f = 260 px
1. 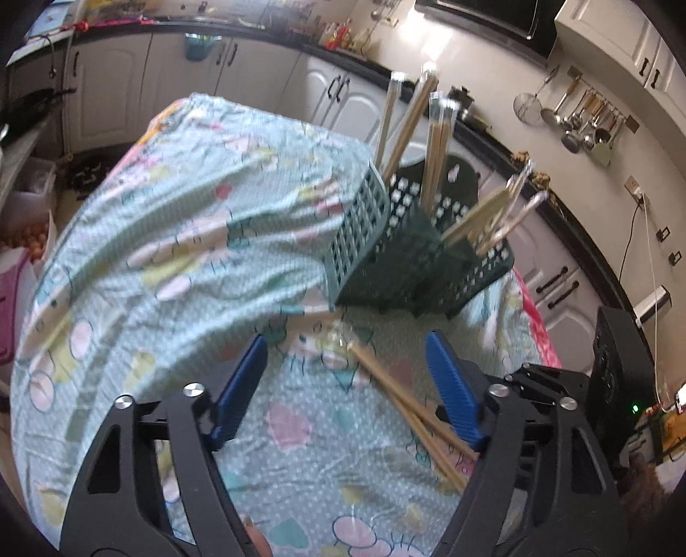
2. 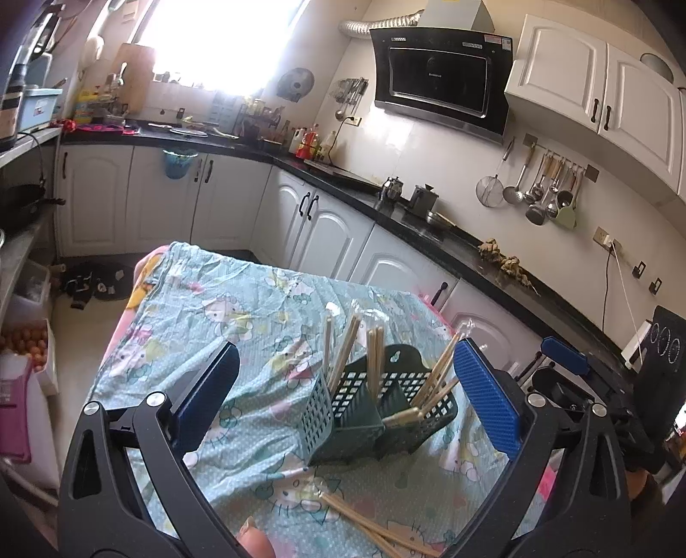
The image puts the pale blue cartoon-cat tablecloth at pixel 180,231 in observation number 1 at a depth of 22.3 cm.
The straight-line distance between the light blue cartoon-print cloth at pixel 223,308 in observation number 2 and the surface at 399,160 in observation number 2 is 142.0 cm.
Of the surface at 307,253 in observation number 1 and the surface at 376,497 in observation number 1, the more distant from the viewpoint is the surface at 307,253 in observation number 1.
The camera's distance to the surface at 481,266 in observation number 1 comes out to 24.9 cm.
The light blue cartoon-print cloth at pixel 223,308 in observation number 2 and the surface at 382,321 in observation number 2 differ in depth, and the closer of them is the light blue cartoon-print cloth at pixel 223,308 in observation number 2.
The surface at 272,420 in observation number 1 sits 16.3 cm from the camera.
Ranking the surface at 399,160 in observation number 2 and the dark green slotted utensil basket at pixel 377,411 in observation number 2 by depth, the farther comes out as the surface at 399,160 in observation number 2.
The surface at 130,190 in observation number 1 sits 22.0 cm from the camera.
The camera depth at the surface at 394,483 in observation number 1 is 16.0 cm.
